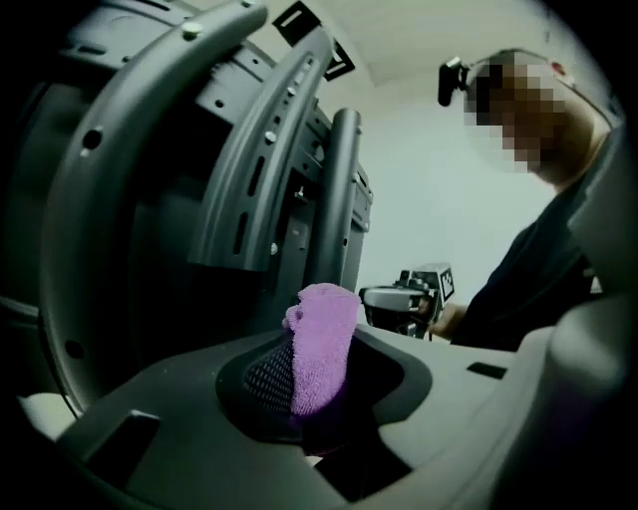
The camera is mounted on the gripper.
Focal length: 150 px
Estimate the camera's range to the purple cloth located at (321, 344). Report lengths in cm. 6.2 centimetres
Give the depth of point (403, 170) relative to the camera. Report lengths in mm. 725 millimetres
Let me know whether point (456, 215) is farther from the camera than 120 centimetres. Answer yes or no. No
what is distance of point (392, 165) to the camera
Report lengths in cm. 76.2 centimetres
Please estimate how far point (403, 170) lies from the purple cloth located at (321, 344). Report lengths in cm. 96.4 centimetres
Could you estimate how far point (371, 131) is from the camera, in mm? 854 millimetres
